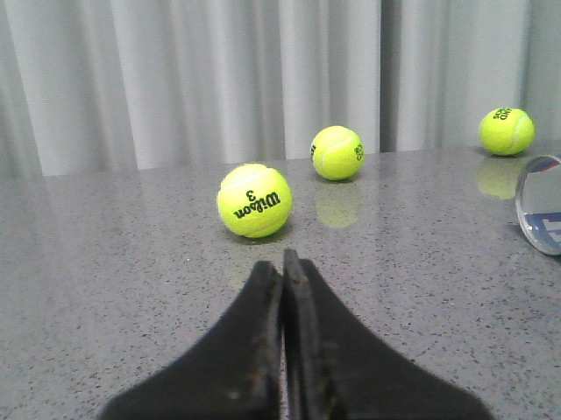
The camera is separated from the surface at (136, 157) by 673 mm.
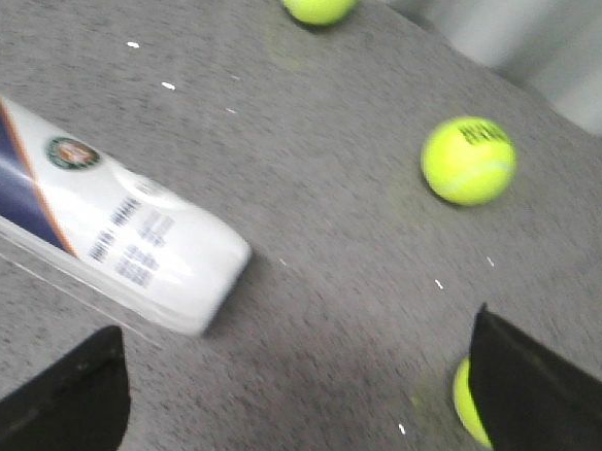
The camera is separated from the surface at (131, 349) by 322 mm.
